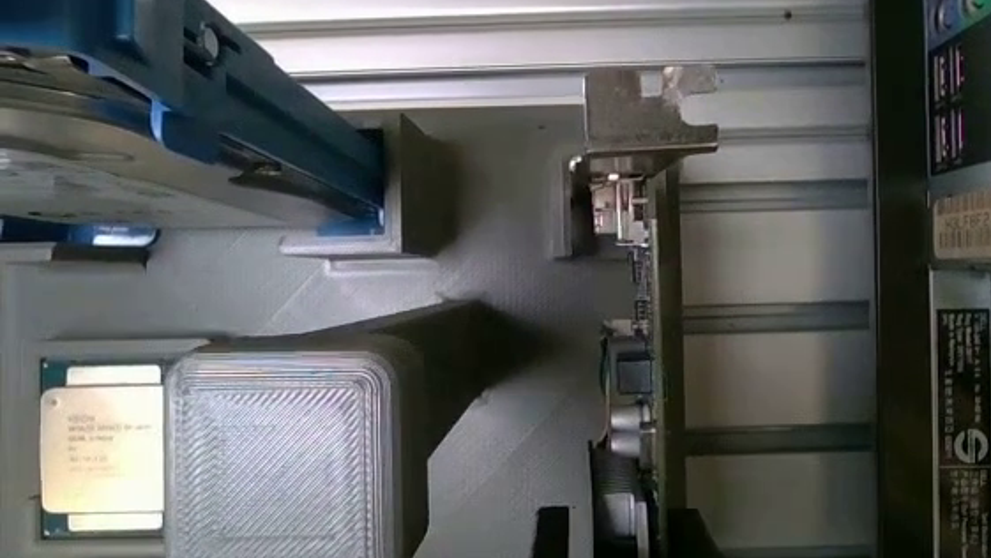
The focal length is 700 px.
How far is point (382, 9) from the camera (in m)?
0.230
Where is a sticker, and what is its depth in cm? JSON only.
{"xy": [972, 223], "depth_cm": 18.3}
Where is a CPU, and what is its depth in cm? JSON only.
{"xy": [101, 444], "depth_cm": 20.4}
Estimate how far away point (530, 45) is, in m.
0.229
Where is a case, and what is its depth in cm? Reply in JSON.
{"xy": [896, 361], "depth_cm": 20.6}
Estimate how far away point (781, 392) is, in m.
0.225
